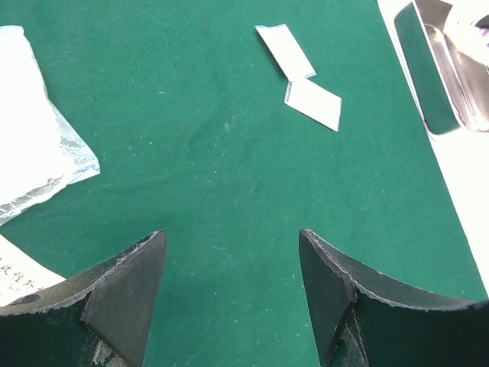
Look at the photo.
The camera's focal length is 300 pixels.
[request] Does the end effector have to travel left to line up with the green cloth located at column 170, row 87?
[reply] yep
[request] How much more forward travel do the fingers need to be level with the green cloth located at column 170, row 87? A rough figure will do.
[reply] roughly 16 cm
